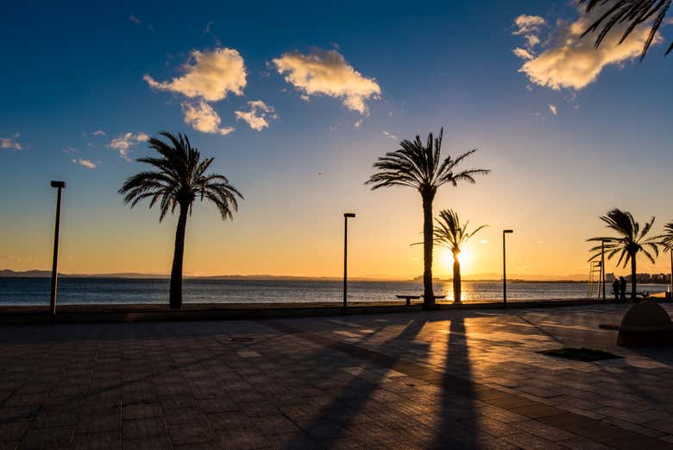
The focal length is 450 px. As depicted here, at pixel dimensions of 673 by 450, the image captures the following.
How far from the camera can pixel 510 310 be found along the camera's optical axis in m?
27.3

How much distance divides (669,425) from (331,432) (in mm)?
4088

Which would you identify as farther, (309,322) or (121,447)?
(309,322)

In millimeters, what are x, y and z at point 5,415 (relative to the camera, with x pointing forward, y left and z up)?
(5629, 4113, -2370)

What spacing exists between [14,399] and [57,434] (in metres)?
1.96

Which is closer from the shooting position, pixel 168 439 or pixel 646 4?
pixel 168 439

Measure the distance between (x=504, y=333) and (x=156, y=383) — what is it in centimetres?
1138

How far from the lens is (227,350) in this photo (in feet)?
35.9

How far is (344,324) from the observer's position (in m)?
17.7

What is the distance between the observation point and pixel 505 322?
19.0 meters

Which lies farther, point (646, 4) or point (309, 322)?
point (309, 322)

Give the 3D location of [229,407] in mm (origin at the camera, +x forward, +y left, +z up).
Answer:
(6121, 1452, -2461)

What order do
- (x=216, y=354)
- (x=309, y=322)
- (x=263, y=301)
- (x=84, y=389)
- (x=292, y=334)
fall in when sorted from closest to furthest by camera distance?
1. (x=84, y=389)
2. (x=216, y=354)
3. (x=292, y=334)
4. (x=309, y=322)
5. (x=263, y=301)

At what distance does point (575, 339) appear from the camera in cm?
1338

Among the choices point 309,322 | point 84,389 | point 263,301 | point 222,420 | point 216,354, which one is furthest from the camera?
point 263,301

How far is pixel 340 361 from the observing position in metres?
9.64

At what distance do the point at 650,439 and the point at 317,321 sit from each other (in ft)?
47.0

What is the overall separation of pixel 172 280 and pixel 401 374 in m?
20.6

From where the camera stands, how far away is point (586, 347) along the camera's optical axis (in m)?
11.7

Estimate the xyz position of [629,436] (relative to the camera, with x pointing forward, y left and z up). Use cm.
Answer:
(504, -326, -235)

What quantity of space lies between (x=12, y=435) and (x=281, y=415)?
2966 millimetres

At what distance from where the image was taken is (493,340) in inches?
519

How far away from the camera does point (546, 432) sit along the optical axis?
5.21m
